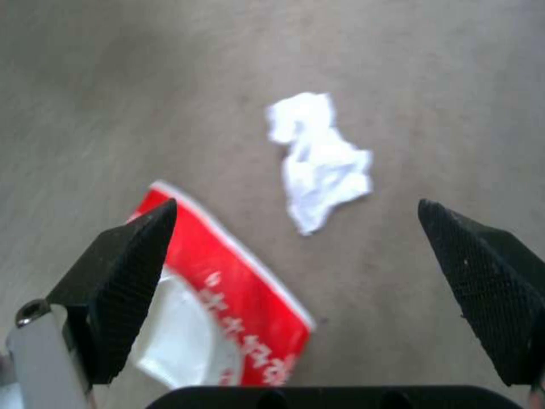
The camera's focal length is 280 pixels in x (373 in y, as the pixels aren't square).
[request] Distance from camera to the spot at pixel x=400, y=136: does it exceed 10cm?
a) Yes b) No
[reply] a) Yes
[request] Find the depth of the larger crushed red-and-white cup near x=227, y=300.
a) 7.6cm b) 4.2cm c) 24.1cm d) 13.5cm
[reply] c) 24.1cm
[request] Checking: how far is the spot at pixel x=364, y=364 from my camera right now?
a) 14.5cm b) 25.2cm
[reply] b) 25.2cm
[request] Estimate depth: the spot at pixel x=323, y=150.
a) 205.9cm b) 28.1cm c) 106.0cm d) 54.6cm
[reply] b) 28.1cm
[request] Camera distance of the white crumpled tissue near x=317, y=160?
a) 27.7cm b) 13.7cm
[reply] a) 27.7cm
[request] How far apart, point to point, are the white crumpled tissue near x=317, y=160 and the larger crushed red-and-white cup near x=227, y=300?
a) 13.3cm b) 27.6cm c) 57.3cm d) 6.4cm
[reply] a) 13.3cm
